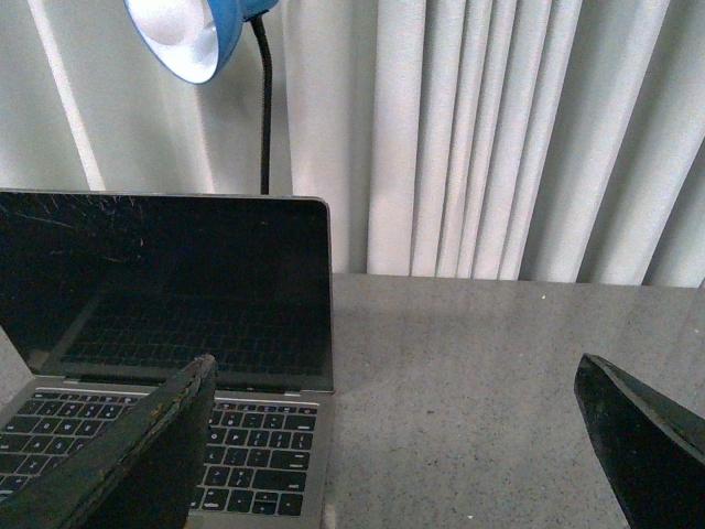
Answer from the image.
What's the left-right and up-down distance between where the gripper is pointing and the blue lamp shade @ (192, 35)?

Slide 144 millimeters left and 57 millimeters up.

I'm aiming for the laptop @ (196, 281): left or right from here?

left

Along the approach direction, how far must the gripper still advance to reach the laptop @ (196, 281)?

Around 225 millimeters to go.

So how far away from us is the blue lamp shade @ (192, 35) in this picture?

Somewhere near 366 millimeters.

